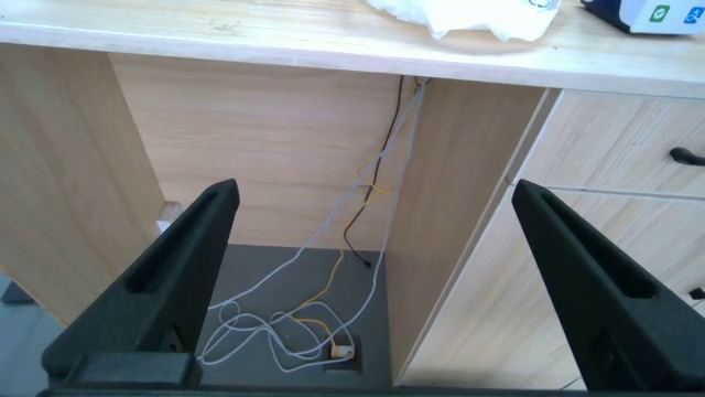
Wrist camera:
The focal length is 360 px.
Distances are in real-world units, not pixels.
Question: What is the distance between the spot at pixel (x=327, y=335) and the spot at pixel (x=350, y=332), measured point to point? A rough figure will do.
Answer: The direct distance between the spot at pixel (x=327, y=335) and the spot at pixel (x=350, y=332) works out to 76 millimetres.

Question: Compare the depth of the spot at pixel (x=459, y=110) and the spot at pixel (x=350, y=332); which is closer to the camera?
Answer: Between the spot at pixel (x=459, y=110) and the spot at pixel (x=350, y=332), the lens is nearest to the spot at pixel (x=459, y=110).

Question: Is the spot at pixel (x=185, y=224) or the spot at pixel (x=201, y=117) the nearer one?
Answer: Of the spot at pixel (x=185, y=224) and the spot at pixel (x=201, y=117), nearest the camera position is the spot at pixel (x=185, y=224).

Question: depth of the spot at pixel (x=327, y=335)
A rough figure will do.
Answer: The depth of the spot at pixel (x=327, y=335) is 1186 millimetres.

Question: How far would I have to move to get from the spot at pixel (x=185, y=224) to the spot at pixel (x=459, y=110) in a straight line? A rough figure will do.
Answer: The estimated distance from the spot at pixel (x=459, y=110) to the spot at pixel (x=185, y=224) is 625 millimetres.

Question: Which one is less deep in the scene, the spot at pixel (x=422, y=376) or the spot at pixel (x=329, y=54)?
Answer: Of the spot at pixel (x=422, y=376) and the spot at pixel (x=329, y=54), nearest the camera position is the spot at pixel (x=329, y=54).

